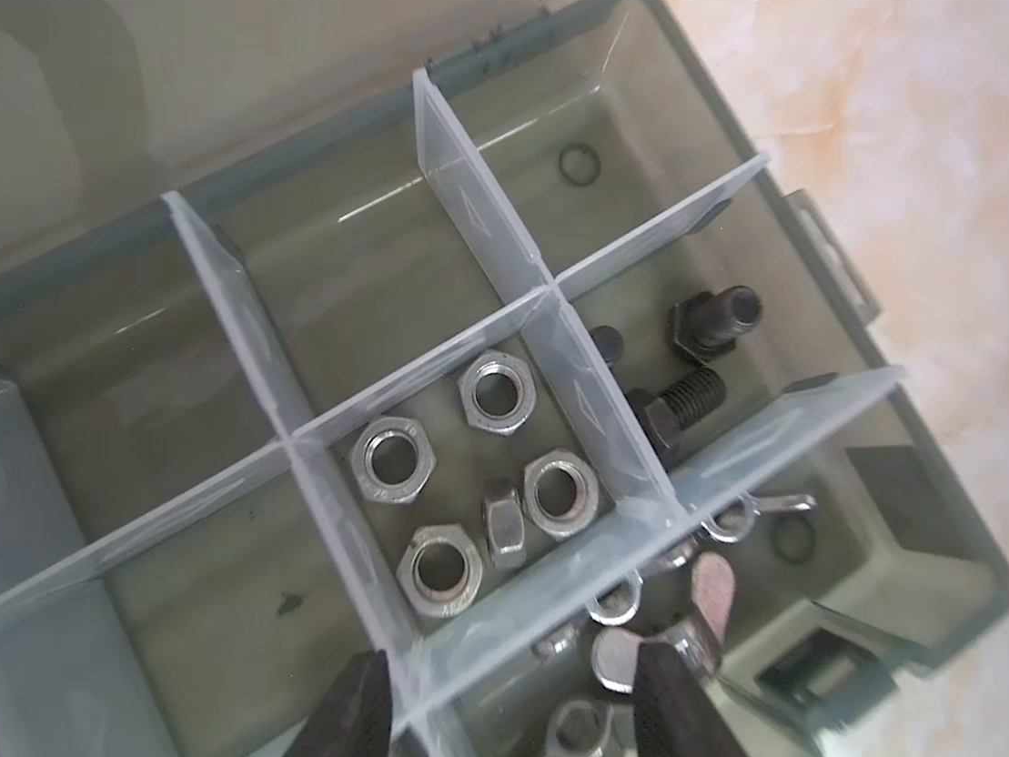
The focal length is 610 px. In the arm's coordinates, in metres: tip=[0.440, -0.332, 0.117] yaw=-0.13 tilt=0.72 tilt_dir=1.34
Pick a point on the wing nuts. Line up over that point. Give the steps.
Wing nuts: at (712, 589)
Where the gripper would land: (479, 625)
Offset right in the image ≈ 0.075 m
Offset up in the image ≈ 0.002 m
Image right, in the arm's axes = (cos(yaw), sin(yaw)) = (cos(-0.13), sin(-0.13)) = (0.992, -0.130)
Image up, in the arm's axes = (-sin(yaw), cos(yaw)) = (0.130, 0.992)
Move = offset right × image right + offset up × image up = 0.075 × (0.992, -0.130) + 0.002 × (0.130, 0.992) = (0.075, -0.008) m
New position = tip + move = (0.440, -0.332) + (0.075, -0.008) = (0.515, -0.340) m
Length of the move = √(0.075² + (-0.008)²) = 0.075 m
Lined up before moving (within 0.02 m)? 0.075 ≥ 0.02, so no
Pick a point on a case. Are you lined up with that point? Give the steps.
Case: at (949, 518)
Where the gripper would land: (479, 625)
Offset right in the image ≈ 0.131 m
Offset up in the image ≈ 0.022 m
Image right, in the arm's axes = (cos(yaw), sin(yaw)) = (cos(-0.13), sin(-0.13)) = (0.992, -0.130)
Image up, in the arm's axes = (-sin(yaw), cos(yaw)) = (0.130, 0.992)
Move = offset right × image right + offset up × image up = 0.131 × (0.992, -0.130) + 0.022 × (0.130, 0.992) = (0.133, 0.005) m
New position = tip + move = (0.440, -0.332) + (0.133, 0.005) = (0.573, -0.327) m
Length of the move = √(0.133² + 0.005²) = 0.133 m
Lined up (within 0.02 m)? 0.133 ≥ 0.02, so no
